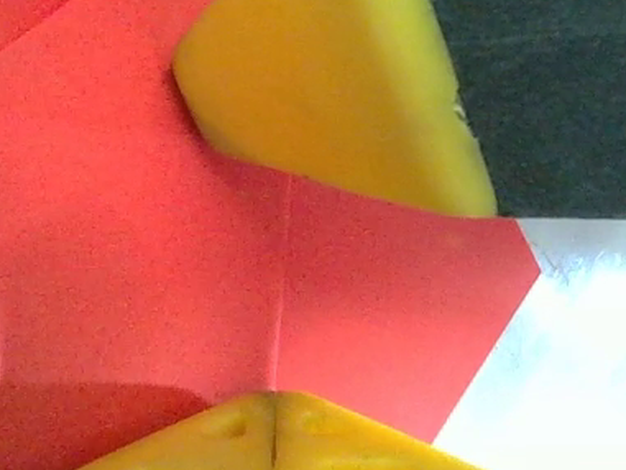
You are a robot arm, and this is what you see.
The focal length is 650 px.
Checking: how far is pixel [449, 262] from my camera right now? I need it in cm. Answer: 12.2 centimeters.
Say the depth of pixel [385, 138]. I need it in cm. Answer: 6.1 centimeters.
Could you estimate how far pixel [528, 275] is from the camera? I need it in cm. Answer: 13.9 centimeters.
